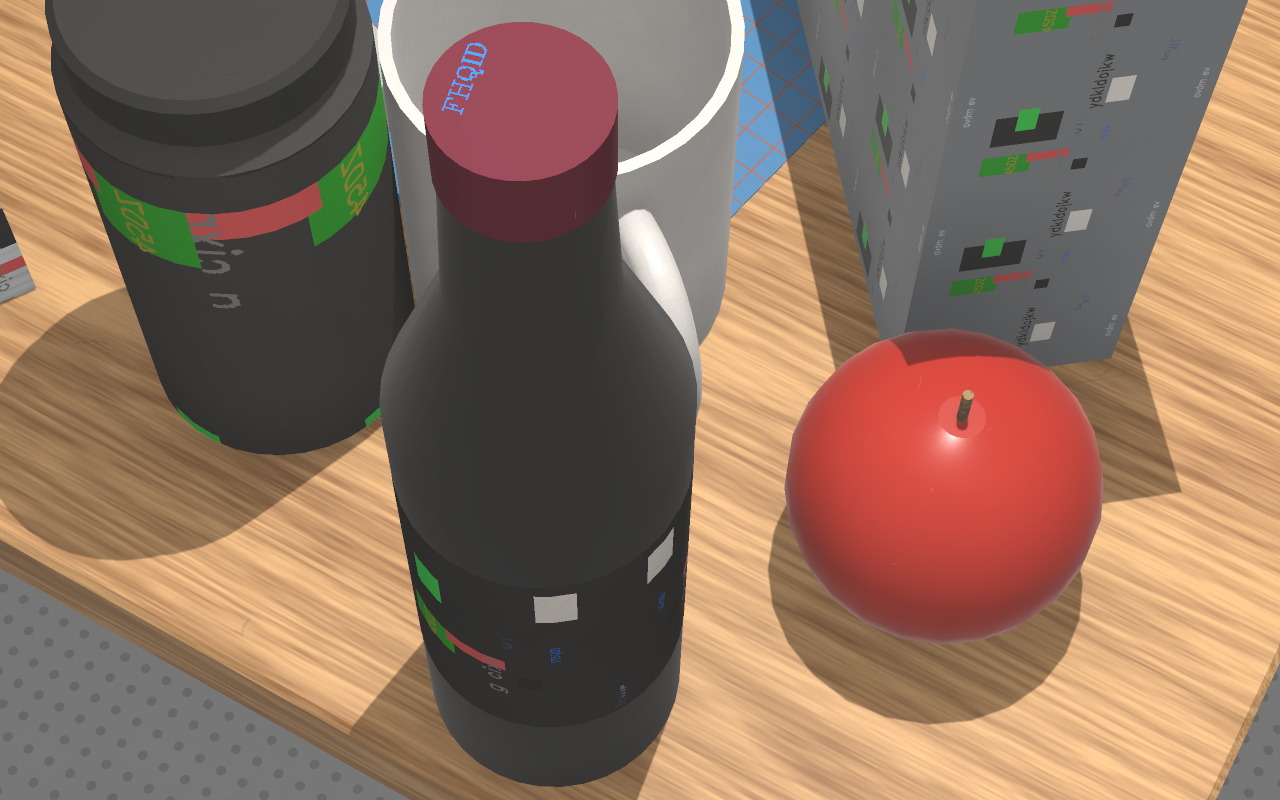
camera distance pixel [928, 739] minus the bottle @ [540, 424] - 146 millimetres
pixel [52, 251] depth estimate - 608 millimetres
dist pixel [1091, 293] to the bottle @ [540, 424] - 210 millimetres
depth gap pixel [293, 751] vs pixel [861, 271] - 633 millimetres
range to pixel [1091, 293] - 561 millimetres
